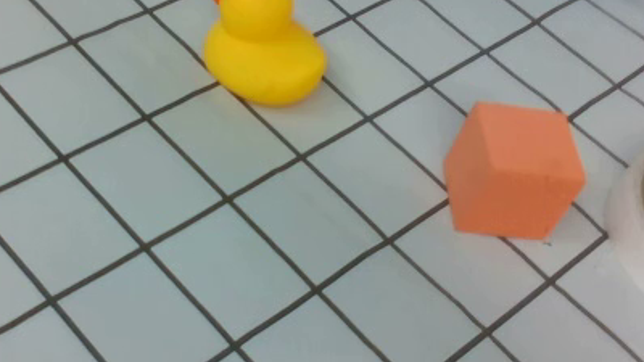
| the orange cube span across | 55 mm |
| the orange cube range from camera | 355 mm |
